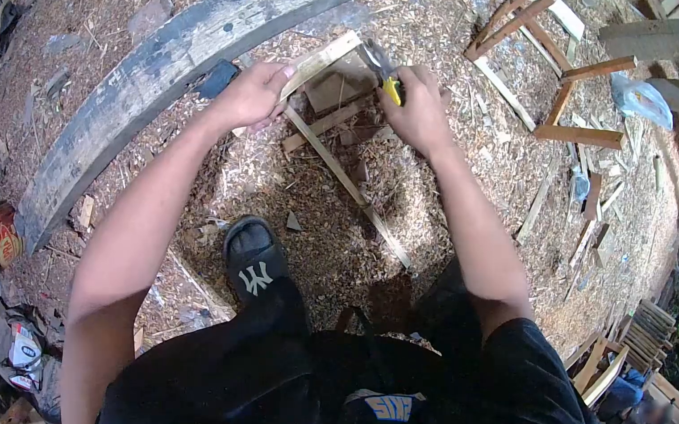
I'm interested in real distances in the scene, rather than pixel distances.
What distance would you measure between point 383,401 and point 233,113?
1.127 ft

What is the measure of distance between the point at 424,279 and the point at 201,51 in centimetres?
58.6

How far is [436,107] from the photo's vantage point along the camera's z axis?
13.14 inches

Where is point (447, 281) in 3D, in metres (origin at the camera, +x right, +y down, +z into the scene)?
(0.229, 0.147, 0.539)

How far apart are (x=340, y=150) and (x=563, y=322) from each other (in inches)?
39.14

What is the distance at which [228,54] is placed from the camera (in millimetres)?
360

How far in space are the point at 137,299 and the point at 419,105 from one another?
402 millimetres

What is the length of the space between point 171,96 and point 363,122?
0.332 m

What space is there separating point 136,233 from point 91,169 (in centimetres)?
35.6

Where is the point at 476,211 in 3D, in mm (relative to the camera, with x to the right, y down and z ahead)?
(170, 0, 312)

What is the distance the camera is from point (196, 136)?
0.253m

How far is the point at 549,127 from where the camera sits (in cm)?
41.5

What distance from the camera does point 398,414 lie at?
0.685ft

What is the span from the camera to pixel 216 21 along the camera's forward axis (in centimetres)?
31.0

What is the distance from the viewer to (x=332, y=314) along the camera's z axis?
526mm

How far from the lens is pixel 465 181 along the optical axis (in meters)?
0.322

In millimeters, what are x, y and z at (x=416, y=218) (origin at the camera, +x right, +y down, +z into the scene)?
(141, 12, 492)

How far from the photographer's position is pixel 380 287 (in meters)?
0.519
